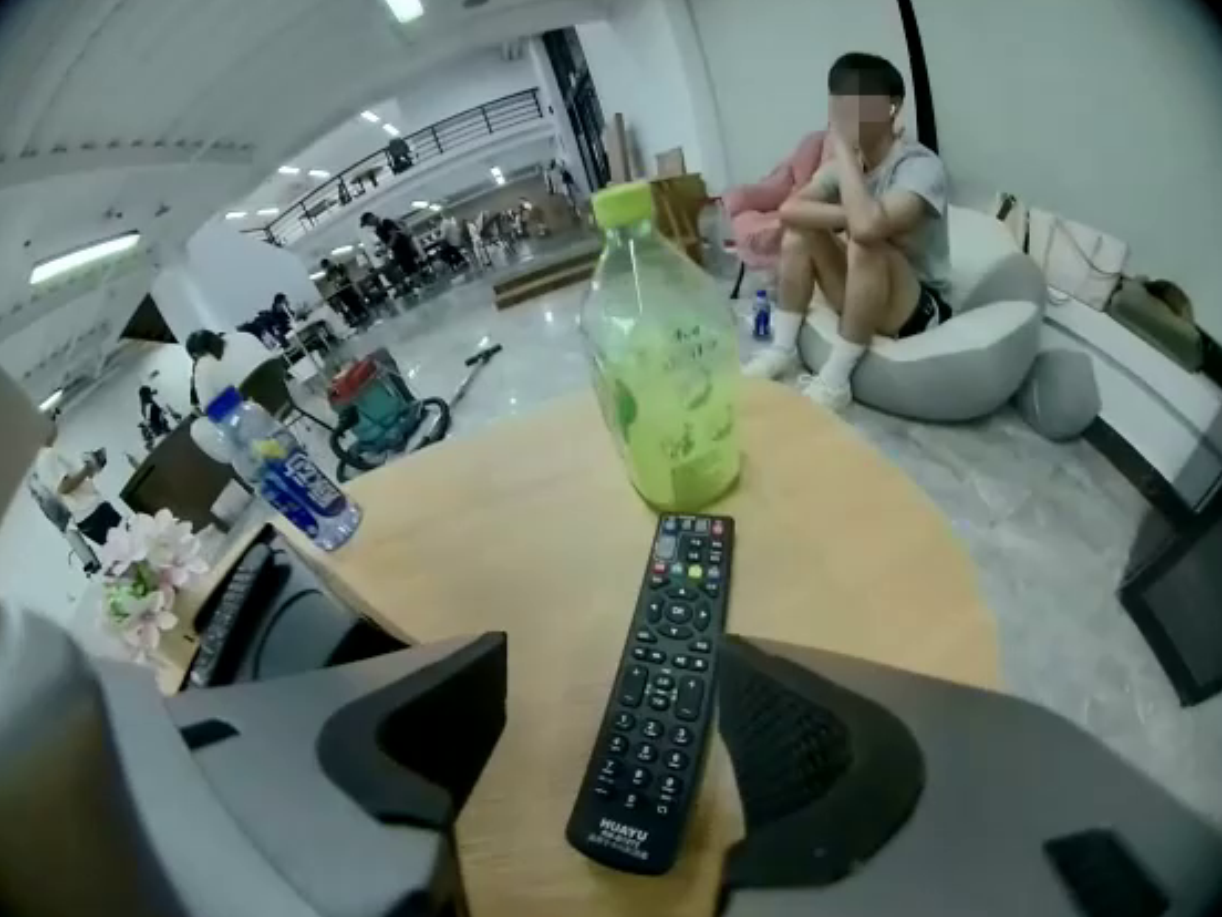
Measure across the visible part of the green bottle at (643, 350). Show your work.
Real size: about 7.9 cm
Endpoints: (590, 362), (735, 332)
Size in pixels = sqrt((735 - 590)^2 + (362 - 332)^2) = 148 px
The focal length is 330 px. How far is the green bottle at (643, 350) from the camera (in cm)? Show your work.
Distance from the camera = focal length * real size / size in pixels = 330 * 7.9 / 148 = 17.6 cm
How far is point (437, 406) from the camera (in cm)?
161.5
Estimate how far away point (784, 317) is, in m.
0.955
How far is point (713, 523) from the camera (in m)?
0.202
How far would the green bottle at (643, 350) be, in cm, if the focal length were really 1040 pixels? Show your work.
Distance from the camera = focal length * real size / size in pixels = 1040 * 7.9 / 148 = 55.5 cm
